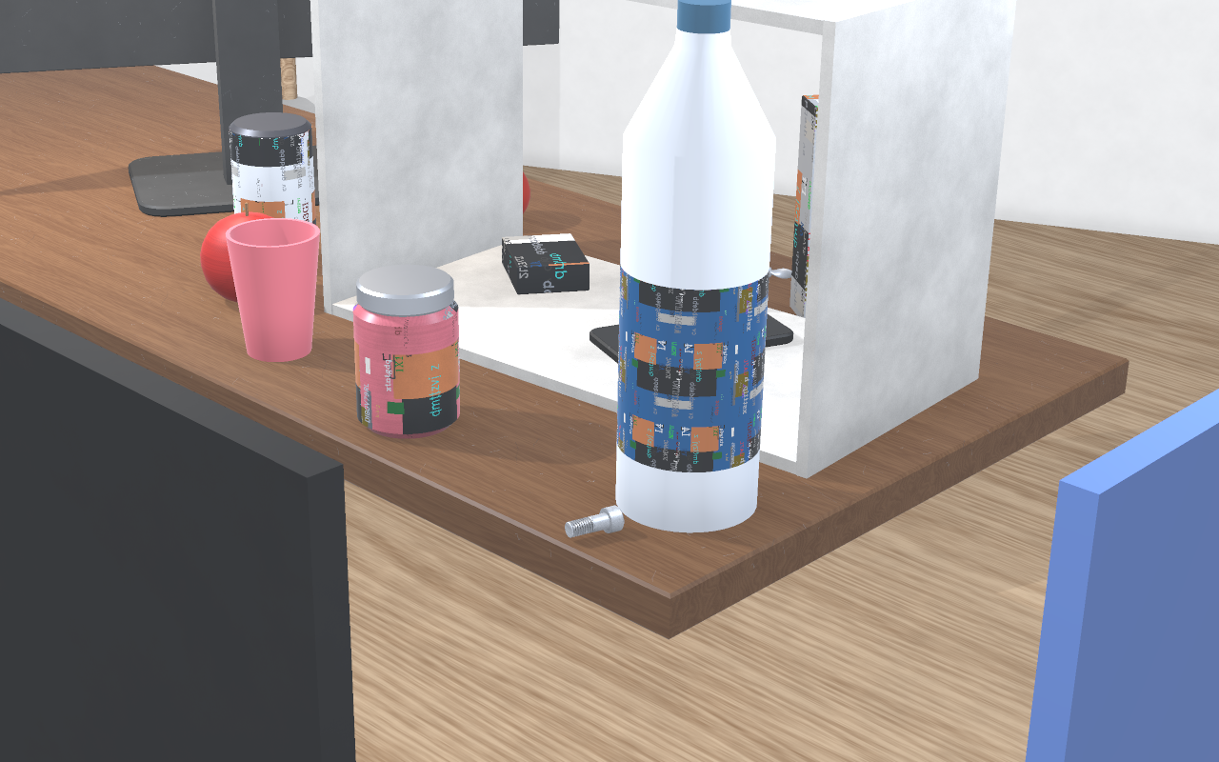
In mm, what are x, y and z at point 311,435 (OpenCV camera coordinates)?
(-201, 37, 1258)

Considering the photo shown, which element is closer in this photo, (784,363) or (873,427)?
(873,427)

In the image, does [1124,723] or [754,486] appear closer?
[1124,723]

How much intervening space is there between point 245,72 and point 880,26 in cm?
76.1

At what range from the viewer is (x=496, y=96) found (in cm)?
153.2

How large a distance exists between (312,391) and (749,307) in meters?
0.374

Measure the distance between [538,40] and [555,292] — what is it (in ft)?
1.343

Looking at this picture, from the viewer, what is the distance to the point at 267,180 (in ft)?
4.901

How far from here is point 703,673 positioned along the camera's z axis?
7.237 ft

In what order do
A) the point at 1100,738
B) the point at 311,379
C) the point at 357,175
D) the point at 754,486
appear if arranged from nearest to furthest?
the point at 1100,738
the point at 754,486
the point at 311,379
the point at 357,175

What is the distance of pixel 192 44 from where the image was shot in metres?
1.697

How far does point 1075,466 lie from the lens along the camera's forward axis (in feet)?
9.043

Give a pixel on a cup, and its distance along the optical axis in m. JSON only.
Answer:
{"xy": [275, 285], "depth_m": 1.329}

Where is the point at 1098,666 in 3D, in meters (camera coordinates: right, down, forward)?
(0.228, 0.133, 0.872)

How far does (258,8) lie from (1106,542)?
1.076 m

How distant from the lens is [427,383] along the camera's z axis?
1221 millimetres

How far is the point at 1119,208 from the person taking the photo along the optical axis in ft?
12.362

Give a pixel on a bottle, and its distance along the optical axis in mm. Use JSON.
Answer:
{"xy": [693, 285], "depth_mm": 1060}

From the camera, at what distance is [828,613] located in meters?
2.342
